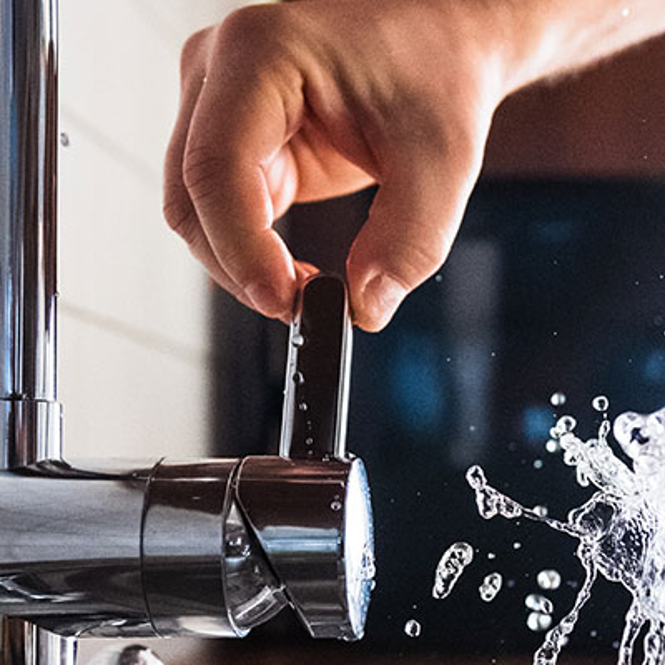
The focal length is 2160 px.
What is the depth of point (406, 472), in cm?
98.6
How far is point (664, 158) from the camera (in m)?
1.003
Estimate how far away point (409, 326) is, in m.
0.996
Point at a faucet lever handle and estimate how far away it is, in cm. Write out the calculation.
Location: (318, 373)
Edge pixels: (310, 458), (326, 275)
Span in pixels = √((326 − 310)² + (458 − 275)²) = 184 px
Real span ≈ 5.7 cm
Depth = focal length × real span ÷ span in pixels = 2160 × 5.7 ÷ 184 = 66.9 cm
